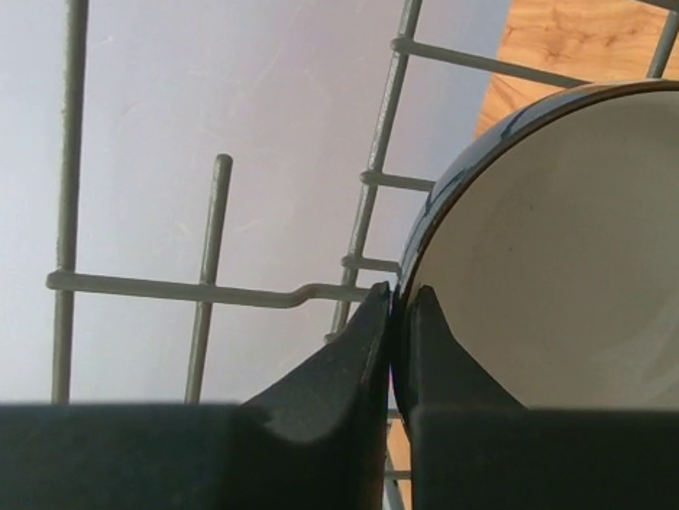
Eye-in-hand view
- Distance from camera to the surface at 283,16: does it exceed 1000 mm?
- No.
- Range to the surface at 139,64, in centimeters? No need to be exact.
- 56 cm or so.
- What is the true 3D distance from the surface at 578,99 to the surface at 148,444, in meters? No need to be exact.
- That's roughly 0.11 m.
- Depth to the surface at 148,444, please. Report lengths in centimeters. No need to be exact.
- The surface at 148,444 sits about 4 cm away.
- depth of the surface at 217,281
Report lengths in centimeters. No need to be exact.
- It's 65 cm away.
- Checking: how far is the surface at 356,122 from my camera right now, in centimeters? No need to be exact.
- Roughly 60 cm from the viewpoint.
